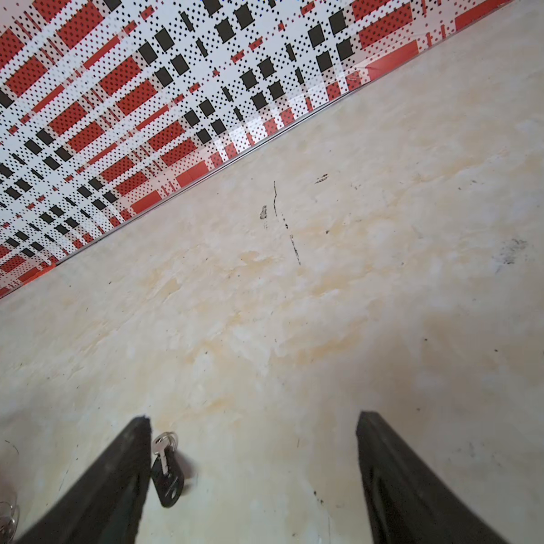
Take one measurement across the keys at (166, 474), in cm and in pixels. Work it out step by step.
Physical span ~ 5.4 cm
Endpoints: (159, 435), (173, 505)
Apparent span = sqrt((173 - 159)**2 + (505 - 435)**2) = 71 px
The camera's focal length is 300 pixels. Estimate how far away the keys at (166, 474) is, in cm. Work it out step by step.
Distance from the camera = focal length * physical span / apparent span = 300 * 5.4 / 71 = 22.8 cm
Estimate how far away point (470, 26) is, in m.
0.398
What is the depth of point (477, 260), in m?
0.209
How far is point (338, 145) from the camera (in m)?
0.366
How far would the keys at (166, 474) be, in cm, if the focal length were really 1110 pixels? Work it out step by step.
Distance from the camera = focal length * physical span / apparent span = 1110 * 5.4 / 71 = 84.4 cm
